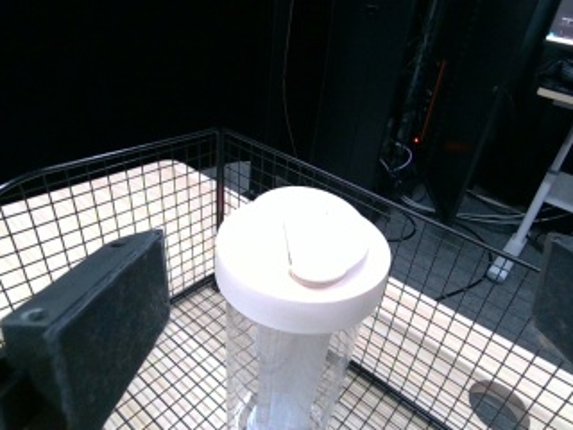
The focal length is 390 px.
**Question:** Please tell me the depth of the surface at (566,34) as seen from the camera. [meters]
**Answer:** 1.353 meters

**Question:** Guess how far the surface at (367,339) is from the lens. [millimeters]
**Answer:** 362 millimeters

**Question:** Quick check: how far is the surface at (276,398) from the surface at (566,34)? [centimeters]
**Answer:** 172.0 centimeters

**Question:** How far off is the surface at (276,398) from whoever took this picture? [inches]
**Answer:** 8.1 inches

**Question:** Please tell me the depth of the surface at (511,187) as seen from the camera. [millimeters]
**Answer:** 1667 millimeters

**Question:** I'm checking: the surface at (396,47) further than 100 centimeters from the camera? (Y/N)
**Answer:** Y

